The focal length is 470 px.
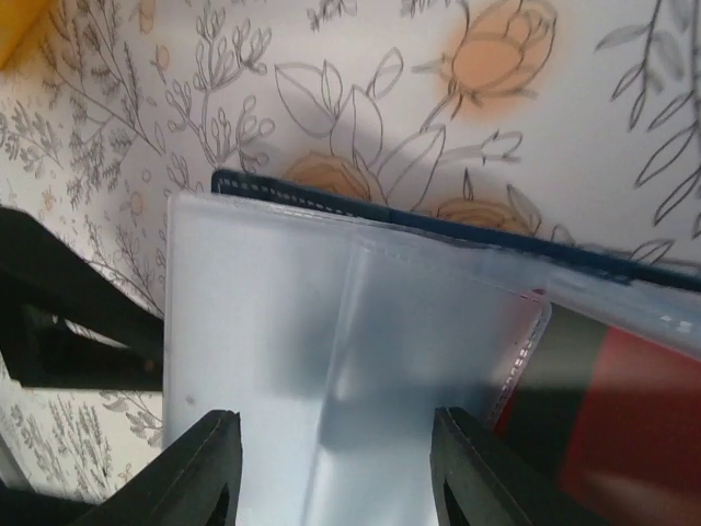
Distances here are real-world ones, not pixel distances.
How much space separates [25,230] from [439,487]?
0.416 feet

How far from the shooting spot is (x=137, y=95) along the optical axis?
0.167m

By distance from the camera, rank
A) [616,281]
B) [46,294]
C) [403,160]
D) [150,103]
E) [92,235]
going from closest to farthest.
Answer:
1. [616,281]
2. [403,160]
3. [46,294]
4. [150,103]
5. [92,235]

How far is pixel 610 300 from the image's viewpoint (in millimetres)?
78

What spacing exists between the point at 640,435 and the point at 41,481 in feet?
1.235

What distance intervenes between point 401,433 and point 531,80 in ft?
0.243

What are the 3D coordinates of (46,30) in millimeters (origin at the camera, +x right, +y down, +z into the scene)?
(-142, -108, 212)

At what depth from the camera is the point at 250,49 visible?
0.128 meters

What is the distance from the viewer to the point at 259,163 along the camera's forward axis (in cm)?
13.1

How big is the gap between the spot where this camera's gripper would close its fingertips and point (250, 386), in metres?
0.028

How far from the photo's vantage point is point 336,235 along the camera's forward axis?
94 millimetres

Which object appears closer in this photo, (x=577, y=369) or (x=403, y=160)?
(x=577, y=369)

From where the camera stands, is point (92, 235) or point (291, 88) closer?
point (291, 88)

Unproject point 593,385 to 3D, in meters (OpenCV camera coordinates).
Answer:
(0.040, 0.020, 0.080)

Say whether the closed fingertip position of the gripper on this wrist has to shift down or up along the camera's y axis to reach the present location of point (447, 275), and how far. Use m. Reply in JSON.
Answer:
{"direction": "up", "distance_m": 0.032}

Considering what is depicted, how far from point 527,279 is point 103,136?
0.582 feet

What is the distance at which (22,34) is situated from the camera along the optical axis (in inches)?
8.71

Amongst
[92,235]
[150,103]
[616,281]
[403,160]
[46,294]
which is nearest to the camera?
[616,281]

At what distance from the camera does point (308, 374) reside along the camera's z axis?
10.5 cm

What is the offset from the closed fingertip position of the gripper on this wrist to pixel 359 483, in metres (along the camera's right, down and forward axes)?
(0.004, 0.017, 0.014)

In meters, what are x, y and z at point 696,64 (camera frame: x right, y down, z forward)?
(0.050, -0.029, 0.069)

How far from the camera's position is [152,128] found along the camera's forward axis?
0.538 ft

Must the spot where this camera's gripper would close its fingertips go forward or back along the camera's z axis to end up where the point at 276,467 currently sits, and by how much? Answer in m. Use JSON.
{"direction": "forward", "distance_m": 0.021}

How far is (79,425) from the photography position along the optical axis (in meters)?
0.252

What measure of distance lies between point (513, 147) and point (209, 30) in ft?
0.326

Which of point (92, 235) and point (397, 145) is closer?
point (397, 145)
